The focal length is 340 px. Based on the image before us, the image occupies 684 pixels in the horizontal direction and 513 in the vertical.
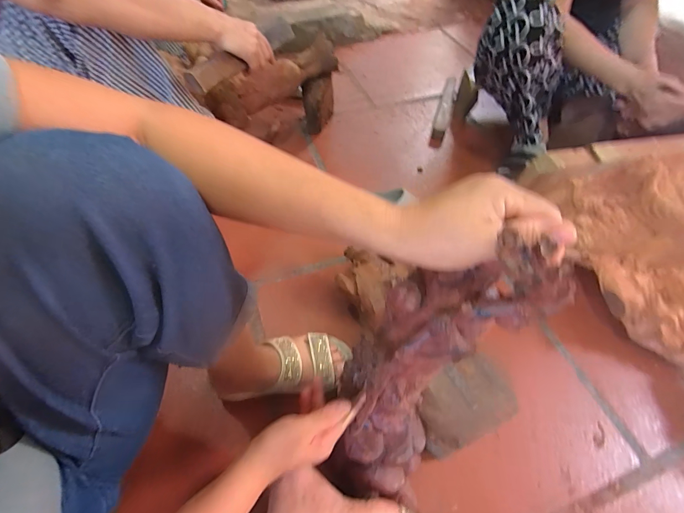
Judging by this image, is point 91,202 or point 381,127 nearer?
point 91,202

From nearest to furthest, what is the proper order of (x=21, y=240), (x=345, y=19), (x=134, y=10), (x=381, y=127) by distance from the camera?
(x=21, y=240), (x=134, y=10), (x=381, y=127), (x=345, y=19)

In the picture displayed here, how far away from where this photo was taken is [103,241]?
0.171m

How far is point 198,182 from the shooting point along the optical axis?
24.4 centimetres

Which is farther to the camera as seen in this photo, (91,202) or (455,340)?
(455,340)

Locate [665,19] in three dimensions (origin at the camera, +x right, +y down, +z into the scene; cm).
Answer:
(130.7, -95.8, 136.2)

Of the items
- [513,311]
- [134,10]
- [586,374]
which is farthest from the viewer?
[586,374]

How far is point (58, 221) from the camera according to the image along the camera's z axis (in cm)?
16.2

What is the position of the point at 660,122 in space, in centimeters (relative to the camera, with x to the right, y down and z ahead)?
(63.5, -26.7, 67.2)

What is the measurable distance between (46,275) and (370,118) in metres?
0.983

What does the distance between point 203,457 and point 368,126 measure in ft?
2.934

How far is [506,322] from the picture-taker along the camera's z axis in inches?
10.06

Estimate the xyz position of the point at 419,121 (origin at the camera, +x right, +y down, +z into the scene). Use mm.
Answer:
(238, -413, 1032)

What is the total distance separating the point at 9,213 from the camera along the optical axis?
157 mm

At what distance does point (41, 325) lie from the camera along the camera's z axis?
7.35 inches

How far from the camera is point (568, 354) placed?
604 mm

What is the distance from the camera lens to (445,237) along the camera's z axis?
0.729 ft

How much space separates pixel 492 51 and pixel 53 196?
2.205 ft

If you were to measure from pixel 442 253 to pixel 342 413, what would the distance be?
0.238m

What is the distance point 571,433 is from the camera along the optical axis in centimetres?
53.5

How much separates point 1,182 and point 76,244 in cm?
4.0

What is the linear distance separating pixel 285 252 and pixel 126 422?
507 mm

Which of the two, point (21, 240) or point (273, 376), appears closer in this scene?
point (21, 240)
